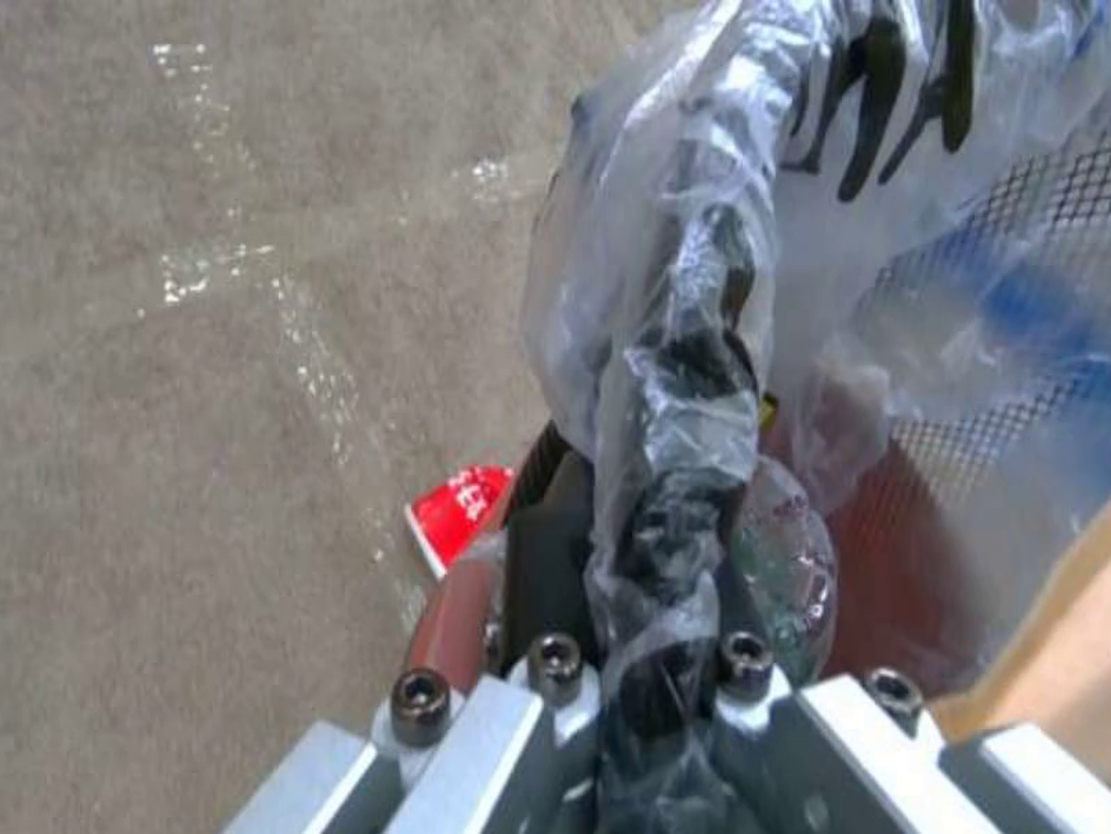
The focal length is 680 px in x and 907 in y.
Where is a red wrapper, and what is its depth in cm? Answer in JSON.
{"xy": [460, 503], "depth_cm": 54.4}
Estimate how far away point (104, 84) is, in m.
0.574
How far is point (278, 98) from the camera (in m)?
0.640
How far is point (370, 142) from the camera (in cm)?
66.6
